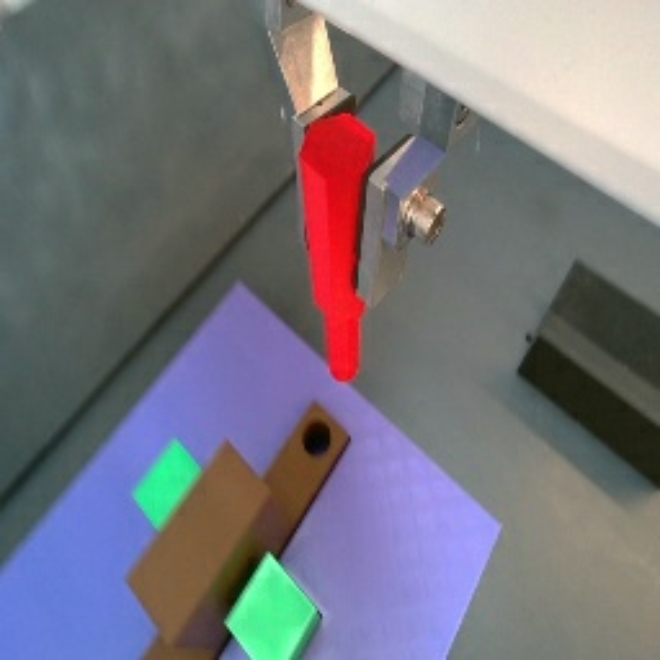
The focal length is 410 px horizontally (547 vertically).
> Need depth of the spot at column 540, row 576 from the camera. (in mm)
283 mm.
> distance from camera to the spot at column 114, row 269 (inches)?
13.8 in.
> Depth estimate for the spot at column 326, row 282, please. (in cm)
13.8 cm.
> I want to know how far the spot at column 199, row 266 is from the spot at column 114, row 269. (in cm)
7.5 cm.
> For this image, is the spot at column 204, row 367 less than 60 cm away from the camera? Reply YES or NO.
YES.
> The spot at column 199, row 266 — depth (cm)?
39.1 cm.
